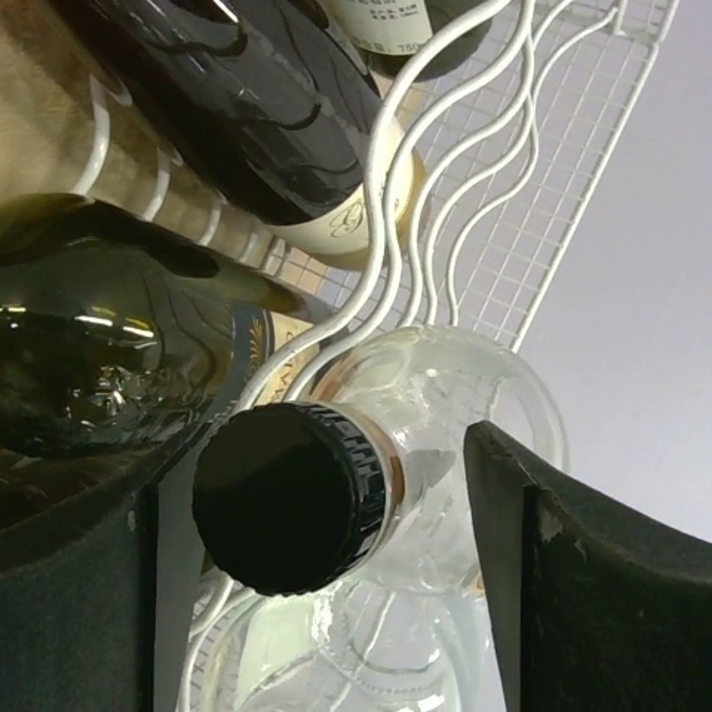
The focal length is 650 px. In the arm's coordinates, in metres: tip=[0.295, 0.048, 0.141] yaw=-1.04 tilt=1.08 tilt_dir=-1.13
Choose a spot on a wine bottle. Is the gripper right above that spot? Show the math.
Wine bottle: at (92, 330)
Spot straight below the gripper: (122, 328)
Error right in the picture ≈ -0.007 m
Error up in the picture ≈ 0.004 m
Picture right, in the arm's axes = (cos(yaw), sin(yaw)) = (cos(-1.04), sin(-1.04)) = (0.506, -0.862)
Picture up, in the arm's axes = (-sin(yaw), cos(yaw)) = (0.862, 0.506)
Move = error right * picture right + error up * picture up = -0.007 * (0.506, -0.862) + 0.004 * (0.862, 0.506) = (0.000, 0.008) m
Goal = tip + move = (0.295, 0.048) + (0.000, 0.008) = (0.295, 0.056) m
Distance to move = sqrt(0.000^2 + 0.008^2) = 0.008 m
Lined up (within 0.02 m)? 0.008 < 0.02, so yes
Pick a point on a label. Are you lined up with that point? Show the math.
Label: at (380, 33)
Spot straight below the gripper: (122, 328)
Error right in the picture ≈ 0.166 m
Error up in the picture ≈ -0.005 m, after correcting for the viewing angle (in raw pixels, the point is above the landing spot)
Picture right, in the arm's axes = (cos(yaw), sin(yaw)) = (cos(-1.04), sin(-1.04)) = (0.506, -0.862)
Picture up, in the arm's axes = (-sin(yaw), cos(yaw)) = (0.862, 0.506)
Move = error right * picture right + error up * picture up = 0.166 * (0.506, -0.862) + (-0.005) * (0.862, 0.506) = (0.080, -0.146) m
Goal = tip + move = (0.295, 0.048) + (0.080, -0.146) = (0.375, -0.098) m
Distance to move = sqrt(0.080^2 + (-0.146)^2) = 0.166 m
Lined up (within 0.02 m)? 0.166 >= 0.02, so no
